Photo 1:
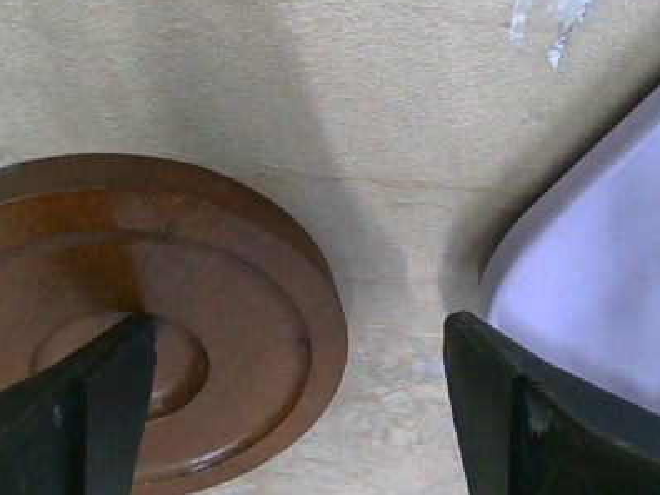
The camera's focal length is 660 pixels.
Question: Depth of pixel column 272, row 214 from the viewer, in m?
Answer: approximately 0.137 metres

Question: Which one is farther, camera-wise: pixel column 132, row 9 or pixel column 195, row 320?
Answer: pixel column 195, row 320

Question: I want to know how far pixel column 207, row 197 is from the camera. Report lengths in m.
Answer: approximately 0.126 metres

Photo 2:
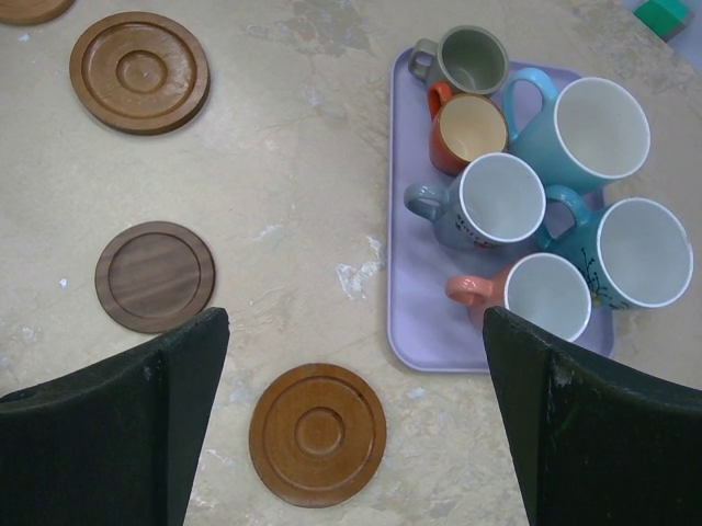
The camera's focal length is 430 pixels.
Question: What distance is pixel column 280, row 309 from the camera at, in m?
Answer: approximately 0.360 metres

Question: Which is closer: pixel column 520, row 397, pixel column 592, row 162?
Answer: pixel column 520, row 397

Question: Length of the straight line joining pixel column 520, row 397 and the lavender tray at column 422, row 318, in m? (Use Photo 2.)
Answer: approximately 0.262 metres

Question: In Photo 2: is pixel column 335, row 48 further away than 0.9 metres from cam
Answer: no

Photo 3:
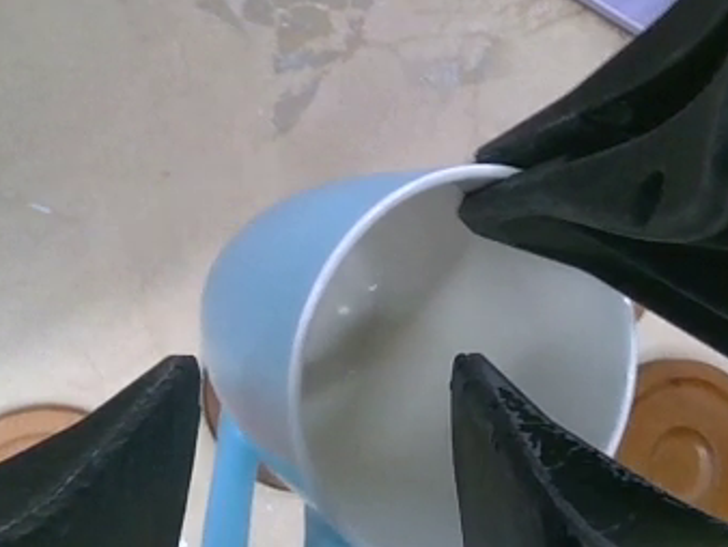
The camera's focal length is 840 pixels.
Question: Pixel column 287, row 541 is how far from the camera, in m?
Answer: approximately 0.366 metres

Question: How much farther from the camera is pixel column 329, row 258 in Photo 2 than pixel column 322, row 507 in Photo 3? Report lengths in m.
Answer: 0.219 metres

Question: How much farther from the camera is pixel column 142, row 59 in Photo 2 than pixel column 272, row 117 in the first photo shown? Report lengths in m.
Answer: 0.241 metres

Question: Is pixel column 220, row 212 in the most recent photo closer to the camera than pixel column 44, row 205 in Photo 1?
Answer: no

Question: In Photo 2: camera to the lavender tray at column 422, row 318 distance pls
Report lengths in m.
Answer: approximately 0.379 metres

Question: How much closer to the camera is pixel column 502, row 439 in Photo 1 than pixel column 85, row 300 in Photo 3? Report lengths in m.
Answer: 0.243 metres

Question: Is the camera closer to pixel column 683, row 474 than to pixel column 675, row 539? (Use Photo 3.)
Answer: no

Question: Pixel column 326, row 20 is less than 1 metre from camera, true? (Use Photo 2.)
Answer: yes

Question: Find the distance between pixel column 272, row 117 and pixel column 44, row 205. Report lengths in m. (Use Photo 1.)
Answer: approximately 0.046 metres

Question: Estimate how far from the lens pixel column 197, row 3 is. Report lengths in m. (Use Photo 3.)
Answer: approximately 0.372 metres

